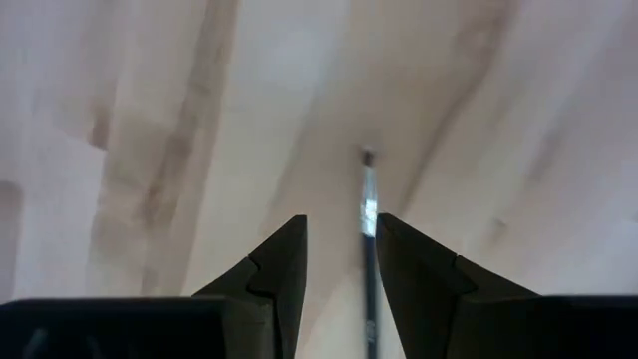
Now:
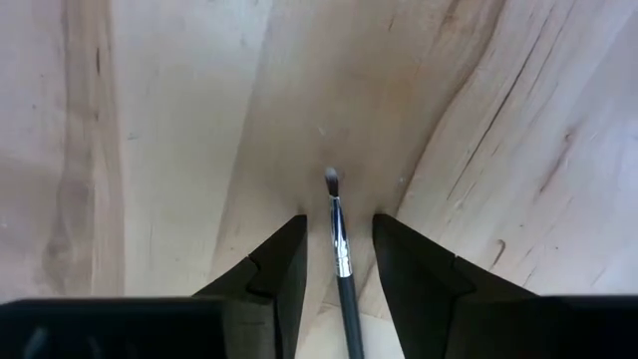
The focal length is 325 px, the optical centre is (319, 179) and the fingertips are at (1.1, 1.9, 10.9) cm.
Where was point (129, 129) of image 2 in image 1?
[227, 103]
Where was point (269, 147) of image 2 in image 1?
[324, 124]
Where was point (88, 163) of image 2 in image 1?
[193, 124]
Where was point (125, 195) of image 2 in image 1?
[212, 151]
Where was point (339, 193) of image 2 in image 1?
[371, 163]
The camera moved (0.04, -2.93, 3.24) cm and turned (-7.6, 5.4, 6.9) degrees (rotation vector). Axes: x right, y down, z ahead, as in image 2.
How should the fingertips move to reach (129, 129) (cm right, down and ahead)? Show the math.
Same point in image 1: (227, 103)
Lens distortion: small
With the camera's turn undone = (227, 103) rotated by (7.6, -5.4, -6.9) degrees = (177, 67)
Shift in y = 67 − 129 = -62 px
Pixels from centre = 67 − 179 = -112 px
Depth = (focal length × move down − pixels from centre × move ahead) ÷ shift = (325 × (-2.93) − (-112) × 3.24) ÷ (-62) = (-952.25 − (-362.88)) ÷ (-62) = -589.37 ÷ (-62) = 9.5 cm
Right of the camera = (x − centre x) × depth ÷ focal length = (129 − 319) × 9.5 ÷ 325 = -5.6 cm
Down from the camera = (y − centre y) × depth ÷ focal length = (129 − 179) × 9.5 ÷ 325 = -1.5 cm
From the fingertips = (right, down, depth) − fingertips = (-5.6, -1.5, 9.5) − (1.1, 1.9, 10.9) = (-6.7, -3.4, -1.4) cm
Between the fingers? no
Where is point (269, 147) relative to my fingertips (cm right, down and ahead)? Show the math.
Same point in image 1: (324, 124)
Lens distortion: small
With the camera's turn undone = (324, 124) rotated by (7.6, -5.4, -6.9) degrees = (283, 80)
Shift in y = 80 − 147 = -67 px
Pixels from centre = 80 − 179 = -99 px
Depth = (focal length × move down − pixels from centre × move ahead) ÷ shift = (325 × (-2.93) − (-99) × 3.24) ÷ (-67) = (-952.25 − (-320.76)) ÷ (-67) = -631.49 ÷ (-67) = 9.4 cm
Right of the camera = (x − centre x) × depth ÷ focal length = (269 − 319) × 9.4 ÷ 325 = -1.4 cm
Down from the camera = (y − centre y) × depth ÷ focal length = (147 − 179) × 9.4 ÷ 325 = -0.9 cm
From the fingertips = (right, down, depth) − fingertips = (-1.4, -0.9, 9.4) − (1.1, 1.9, 10.9) = (-2.5, -2.8, -1.5) cm
Between the fingers? no
